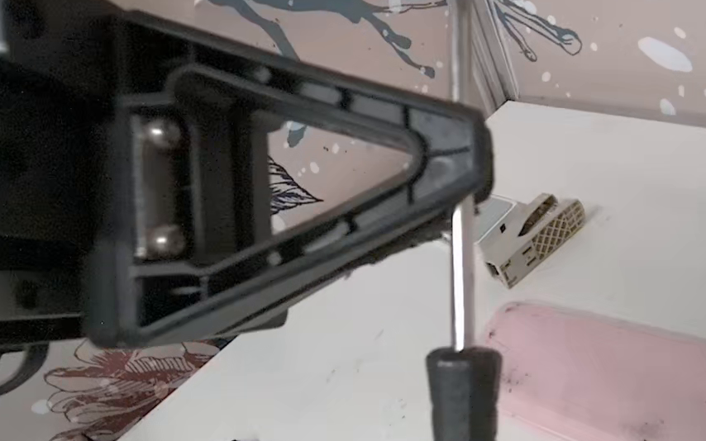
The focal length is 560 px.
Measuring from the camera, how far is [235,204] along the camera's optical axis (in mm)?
138

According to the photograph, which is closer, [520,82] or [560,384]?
[560,384]

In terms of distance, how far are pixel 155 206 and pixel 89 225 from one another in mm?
16

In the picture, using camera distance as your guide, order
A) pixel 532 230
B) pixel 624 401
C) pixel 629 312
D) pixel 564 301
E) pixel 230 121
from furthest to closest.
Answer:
pixel 532 230 > pixel 564 301 > pixel 629 312 > pixel 624 401 > pixel 230 121

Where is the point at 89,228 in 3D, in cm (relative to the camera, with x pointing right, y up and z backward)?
(-5.6, -0.2, -12.6)

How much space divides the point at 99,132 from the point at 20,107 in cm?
1.5

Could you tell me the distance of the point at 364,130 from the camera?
4.75 inches

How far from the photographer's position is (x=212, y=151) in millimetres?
130

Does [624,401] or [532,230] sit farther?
[532,230]

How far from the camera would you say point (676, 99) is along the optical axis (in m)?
0.615

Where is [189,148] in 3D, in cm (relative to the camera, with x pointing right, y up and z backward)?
(-3.5, 1.4, -12.7)

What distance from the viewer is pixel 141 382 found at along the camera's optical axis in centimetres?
73.0

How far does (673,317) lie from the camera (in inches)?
15.95

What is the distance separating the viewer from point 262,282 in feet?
0.382

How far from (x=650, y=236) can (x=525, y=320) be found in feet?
0.483

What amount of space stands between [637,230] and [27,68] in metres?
0.500

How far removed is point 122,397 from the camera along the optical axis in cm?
72.4

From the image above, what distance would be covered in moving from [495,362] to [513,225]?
1.507 ft

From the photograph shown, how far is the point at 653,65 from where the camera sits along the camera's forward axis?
0.619 m

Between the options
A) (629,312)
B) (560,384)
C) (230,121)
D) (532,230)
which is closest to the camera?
(230,121)

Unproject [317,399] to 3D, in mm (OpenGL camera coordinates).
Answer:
(-32, -167, -540)

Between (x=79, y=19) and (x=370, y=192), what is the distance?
66mm
